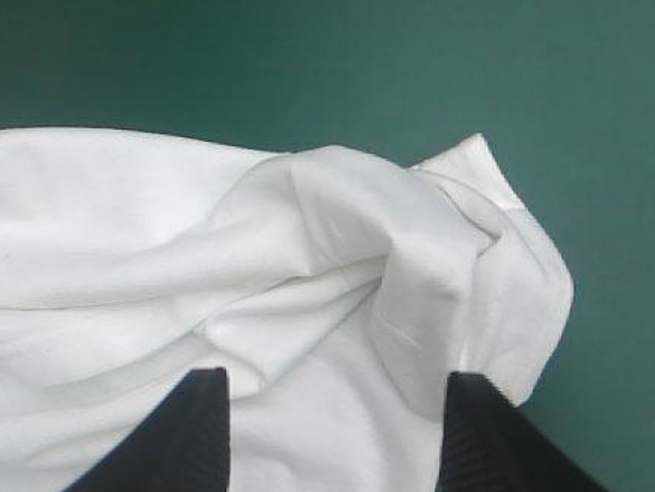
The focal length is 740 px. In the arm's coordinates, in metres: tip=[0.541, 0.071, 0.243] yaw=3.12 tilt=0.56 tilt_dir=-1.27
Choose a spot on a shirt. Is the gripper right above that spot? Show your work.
Shirt: at (450, 249)
Spot straight below the gripper: (404, 388)
Error right in the picture ≈ 0.017 m
Error up in the picture ≈ 0.041 m
Picture right, in the arm's axes = (cos(yaw), sin(yaw)) = (cos(3.12), sin(3.12)) = (-1.000, 0.022)
Picture up, in the arm's axes = (-sin(yaw), cos(yaw)) = (-0.022, -1.000)
Move = error right × picture right + error up × picture up = 0.017 × (-1.000, 0.022) + 0.041 × (-0.022, -1.000) = (-0.018, -0.041) m
Goal = tip + move = (0.541, 0.071) + (-0.018, -0.041) = (0.523, 0.030) m
Length of the move = √((-0.018)² + (-0.041)²) = 0.045 m
Lined up (within 0.02 m)? 0.045 ≥ 0.02, so no
